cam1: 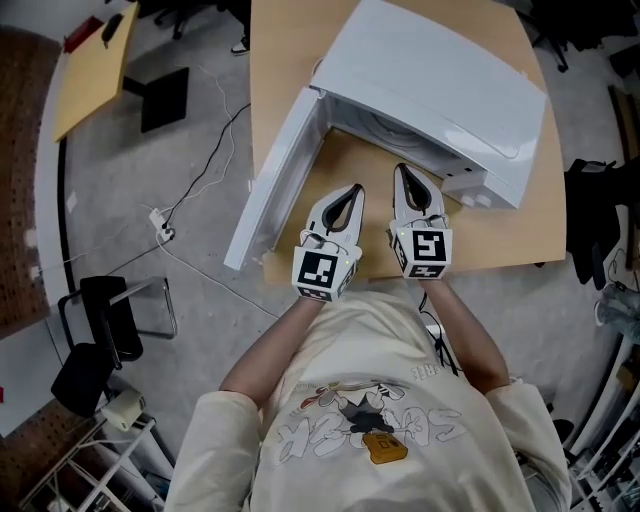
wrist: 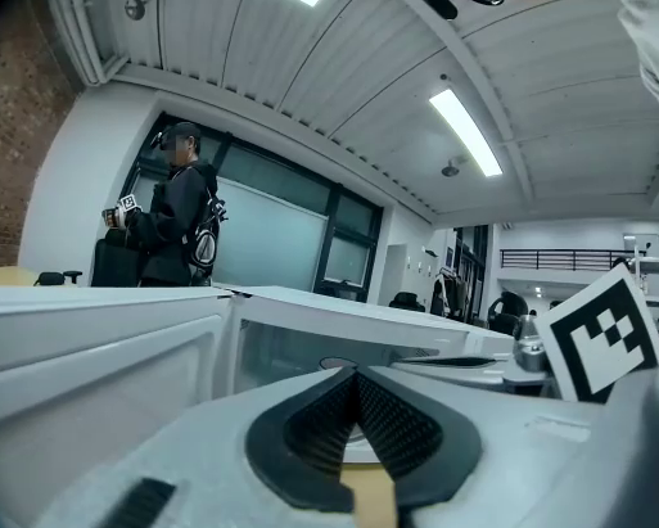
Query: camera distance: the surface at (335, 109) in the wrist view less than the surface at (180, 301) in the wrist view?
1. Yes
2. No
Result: 2.
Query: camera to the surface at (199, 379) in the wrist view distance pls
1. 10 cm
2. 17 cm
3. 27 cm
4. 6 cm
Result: 2.
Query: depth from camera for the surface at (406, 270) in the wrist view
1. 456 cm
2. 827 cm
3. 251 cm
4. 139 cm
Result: 3.
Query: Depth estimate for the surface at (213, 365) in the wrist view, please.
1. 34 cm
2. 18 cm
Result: 2.
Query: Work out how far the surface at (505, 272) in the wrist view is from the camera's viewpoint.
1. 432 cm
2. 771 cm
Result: 1.
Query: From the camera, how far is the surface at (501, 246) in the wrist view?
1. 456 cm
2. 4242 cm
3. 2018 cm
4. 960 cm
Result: 1.
